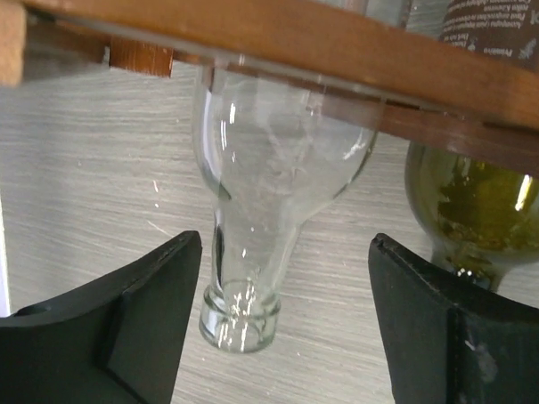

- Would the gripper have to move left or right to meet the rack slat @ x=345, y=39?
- The side of the gripper that the rack slat @ x=345, y=39 is on is the right.
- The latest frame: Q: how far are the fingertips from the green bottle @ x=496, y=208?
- Measured from the fingertips, the green bottle @ x=496, y=208 is 0.08 metres away.
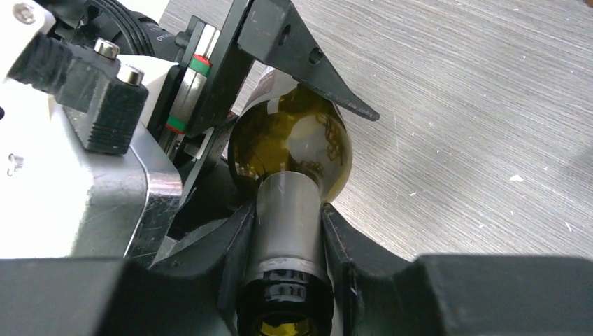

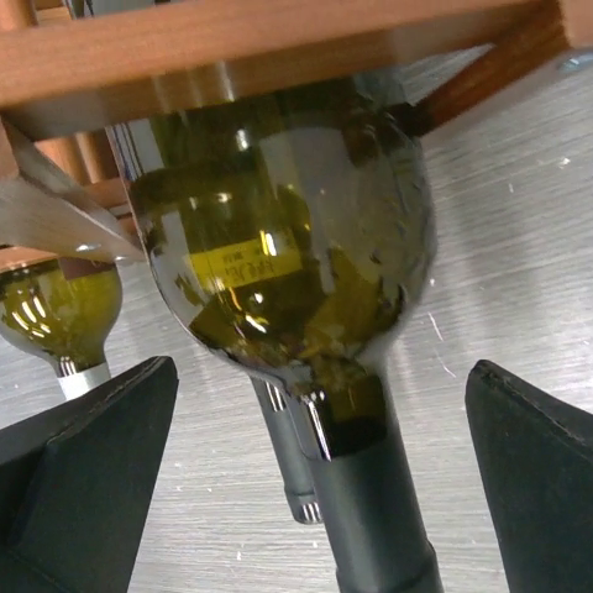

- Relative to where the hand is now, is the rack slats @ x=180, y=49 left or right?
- With respect to the fingers, the rack slats @ x=180, y=49 is located on the left.
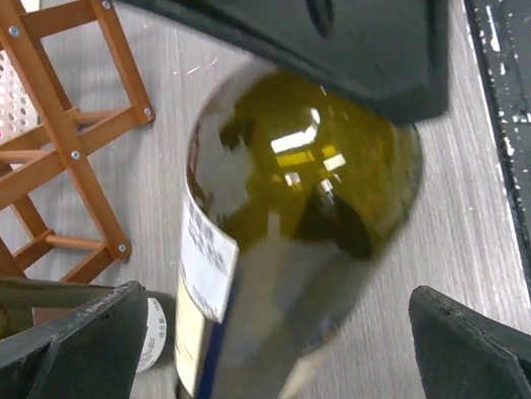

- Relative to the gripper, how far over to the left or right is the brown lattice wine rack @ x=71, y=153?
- The left-right offset of the brown lattice wine rack @ x=71, y=153 with respect to the end effector is 0.19 metres to the left.
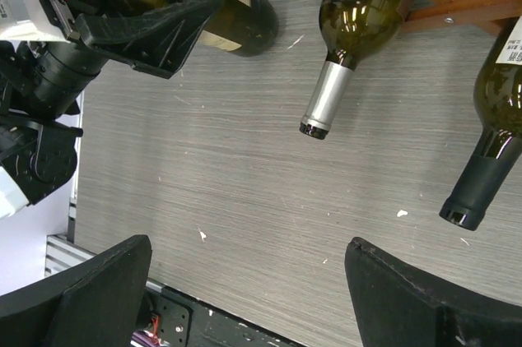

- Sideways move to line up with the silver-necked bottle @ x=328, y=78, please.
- In the left-right direction, the silver-necked bottle @ x=328, y=78 is displaced from the claw by 0.07 metres to the right.
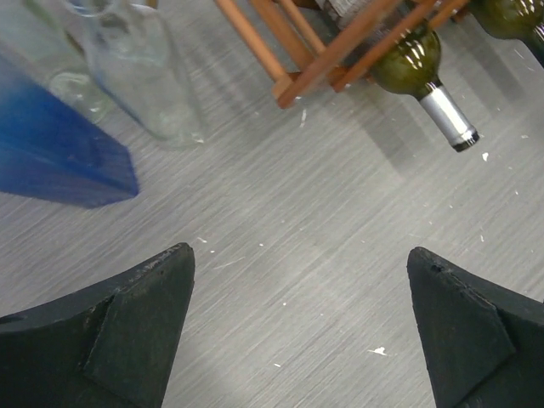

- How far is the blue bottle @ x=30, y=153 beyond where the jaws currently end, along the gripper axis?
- The approach-axis offset between the TCP and the blue bottle @ x=30, y=153 is 0.08 metres.
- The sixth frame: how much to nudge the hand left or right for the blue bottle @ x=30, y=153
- In the left-right direction, the blue bottle @ x=30, y=153 is displaced from the claw by 0.16 metres to the left.
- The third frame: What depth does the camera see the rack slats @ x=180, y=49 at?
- Measured from the camera, the rack slats @ x=180, y=49 is 0.07 metres away.
